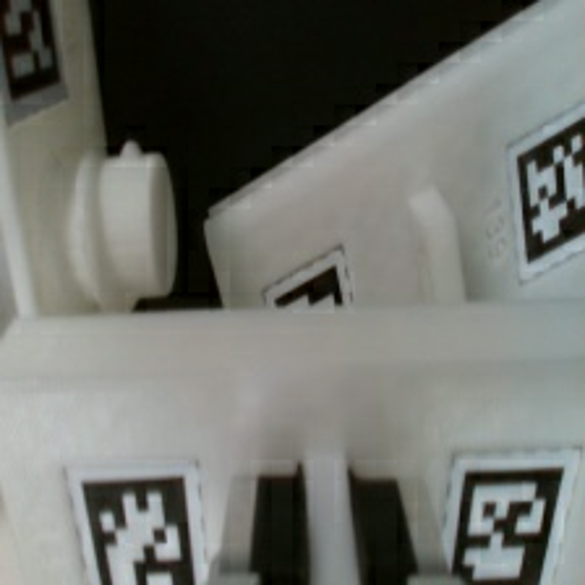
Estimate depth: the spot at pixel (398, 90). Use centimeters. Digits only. 12.2
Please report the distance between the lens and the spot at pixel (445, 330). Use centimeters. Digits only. 7.1
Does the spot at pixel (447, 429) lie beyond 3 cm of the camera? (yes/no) Yes
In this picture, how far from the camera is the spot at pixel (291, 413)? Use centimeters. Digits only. 6.9
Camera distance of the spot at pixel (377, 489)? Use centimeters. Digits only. 6.9
